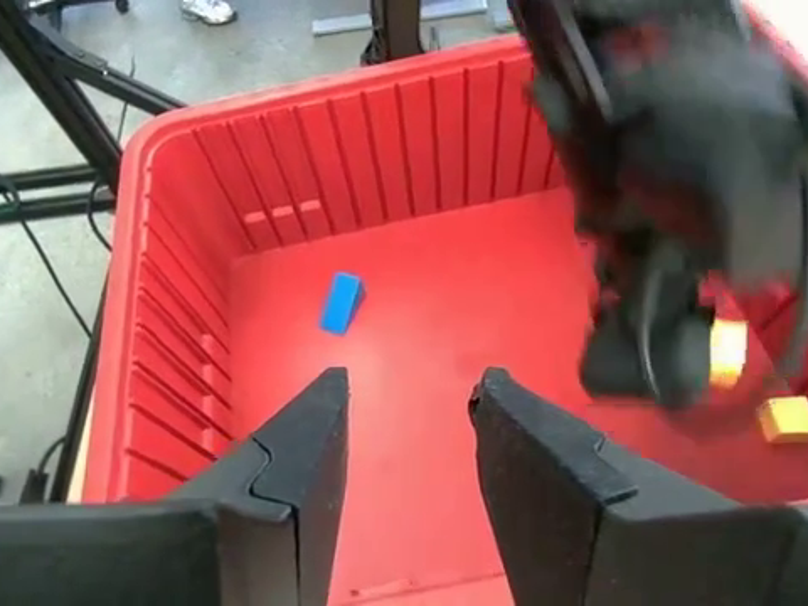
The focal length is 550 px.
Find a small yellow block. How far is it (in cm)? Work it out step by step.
Position in the image: (785, 413)
Opposite edges: (788, 398), (791, 442)
Apparent size = sqrt((791 - 788)^2 + (442 - 398)^2) = 44 px
Physical size: about 3.7 cm
Distance from the camera = focal length * physical size / apparent size = 550 * 3.7 / 44 = 46.2 cm
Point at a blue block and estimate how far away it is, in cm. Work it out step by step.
Position in the image: (347, 292)
Opposite edges: (334, 331), (351, 275)
Apparent size = sqrt((351 - 334)^2 + (331 - 275)^2) = 59 px
Physical size: about 6.3 cm
Distance from the camera = focal length * physical size / apparent size = 550 * 6.3 / 59 = 58.7 cm
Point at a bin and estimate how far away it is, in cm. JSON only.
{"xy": [374, 174], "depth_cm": 58.7}
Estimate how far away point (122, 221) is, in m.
0.44
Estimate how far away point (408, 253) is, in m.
0.63
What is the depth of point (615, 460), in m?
0.07
